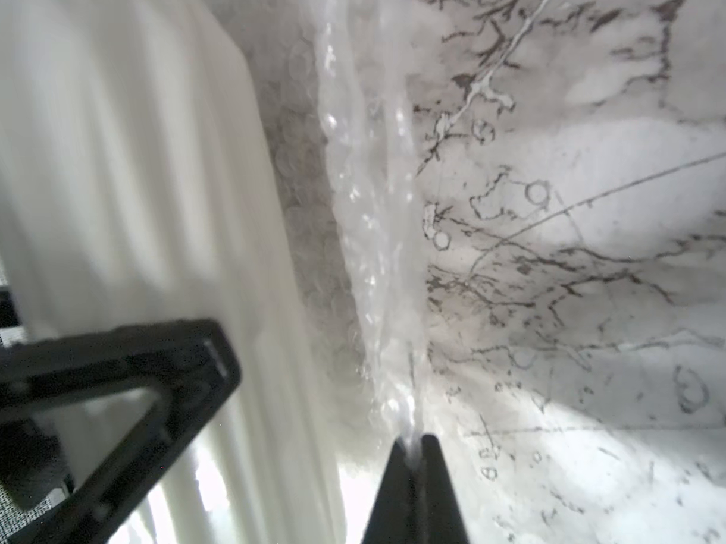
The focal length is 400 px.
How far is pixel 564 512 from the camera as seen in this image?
0.357 ft

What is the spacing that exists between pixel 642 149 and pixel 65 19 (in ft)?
0.36

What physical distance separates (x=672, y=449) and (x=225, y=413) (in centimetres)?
10.2

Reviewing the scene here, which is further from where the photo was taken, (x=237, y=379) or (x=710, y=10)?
(x=237, y=379)

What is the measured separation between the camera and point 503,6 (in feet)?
0.26

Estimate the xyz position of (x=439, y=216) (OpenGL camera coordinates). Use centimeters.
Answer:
(2.1, 1.4, -10.5)

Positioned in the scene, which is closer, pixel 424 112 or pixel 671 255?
pixel 671 255

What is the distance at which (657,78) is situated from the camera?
65 millimetres

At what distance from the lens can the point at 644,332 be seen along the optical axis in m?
0.08

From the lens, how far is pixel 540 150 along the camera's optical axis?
0.08 metres

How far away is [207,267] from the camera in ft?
0.31

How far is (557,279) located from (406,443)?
0.05m

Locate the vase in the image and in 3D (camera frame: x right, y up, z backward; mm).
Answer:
[120, 137], at (-46, 25, -82)

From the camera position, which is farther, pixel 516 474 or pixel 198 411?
pixel 516 474

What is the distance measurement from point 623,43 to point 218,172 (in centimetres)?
8.6

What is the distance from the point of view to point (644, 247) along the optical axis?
0.08m

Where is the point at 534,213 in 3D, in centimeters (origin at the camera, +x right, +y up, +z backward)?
(4.0, 1.3, -8.9)

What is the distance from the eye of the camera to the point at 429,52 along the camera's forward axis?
0.09 m
